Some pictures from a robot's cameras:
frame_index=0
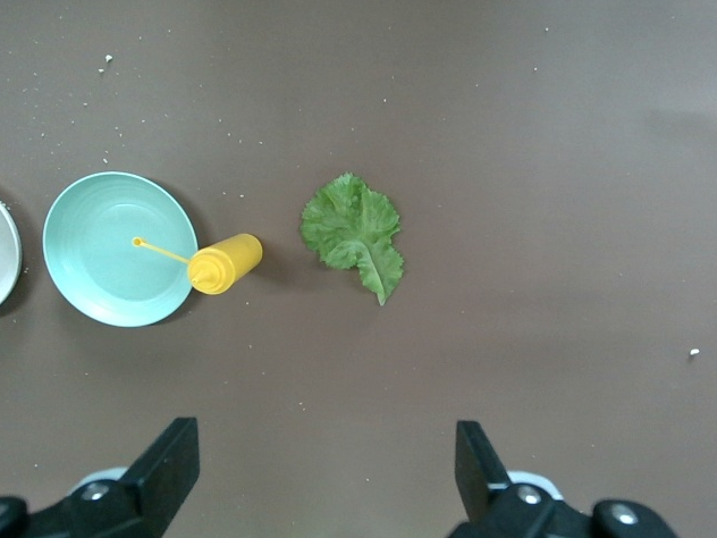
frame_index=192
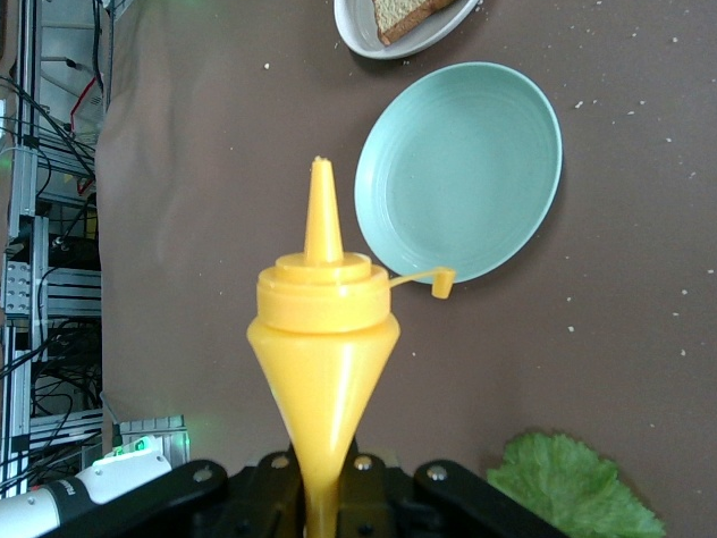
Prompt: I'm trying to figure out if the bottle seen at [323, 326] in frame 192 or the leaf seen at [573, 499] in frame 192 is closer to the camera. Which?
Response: bottle

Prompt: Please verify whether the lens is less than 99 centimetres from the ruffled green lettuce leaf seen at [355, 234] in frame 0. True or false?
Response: True.

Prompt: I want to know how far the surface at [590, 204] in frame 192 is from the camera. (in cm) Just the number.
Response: 34

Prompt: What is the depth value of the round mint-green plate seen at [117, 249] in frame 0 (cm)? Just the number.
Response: 57

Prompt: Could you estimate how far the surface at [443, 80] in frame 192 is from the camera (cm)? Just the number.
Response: 40

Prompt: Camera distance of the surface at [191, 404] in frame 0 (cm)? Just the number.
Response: 62

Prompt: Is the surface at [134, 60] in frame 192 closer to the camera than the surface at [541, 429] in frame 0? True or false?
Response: False.

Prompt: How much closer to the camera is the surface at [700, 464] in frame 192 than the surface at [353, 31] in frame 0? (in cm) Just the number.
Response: 24

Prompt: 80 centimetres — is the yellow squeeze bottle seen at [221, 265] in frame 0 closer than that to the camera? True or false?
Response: True.

